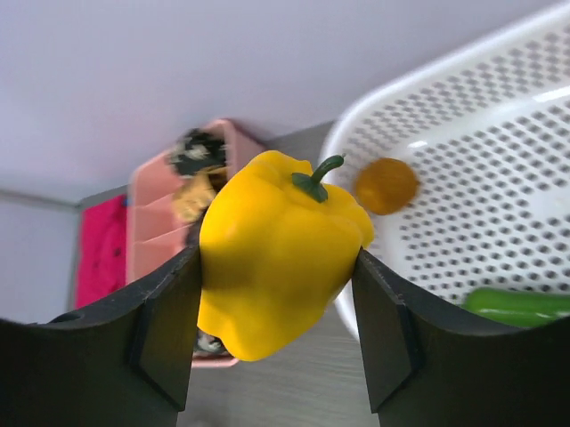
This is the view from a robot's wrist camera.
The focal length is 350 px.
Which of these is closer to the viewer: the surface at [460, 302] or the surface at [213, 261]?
The surface at [213, 261].

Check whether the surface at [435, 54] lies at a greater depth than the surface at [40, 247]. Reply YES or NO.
NO.

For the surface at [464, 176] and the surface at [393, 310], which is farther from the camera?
The surface at [464, 176].

